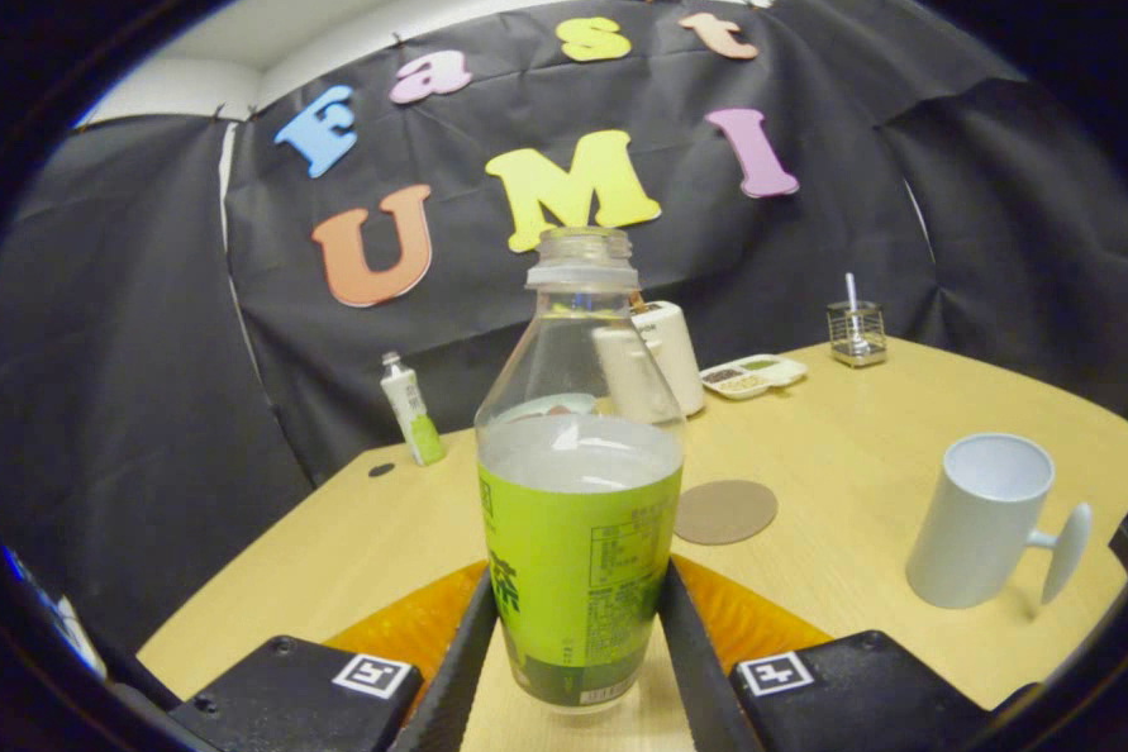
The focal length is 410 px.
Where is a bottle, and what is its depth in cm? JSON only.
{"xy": [577, 494], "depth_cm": 9.4}
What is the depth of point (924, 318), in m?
0.75
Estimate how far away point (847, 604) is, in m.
0.18
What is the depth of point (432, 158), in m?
0.74
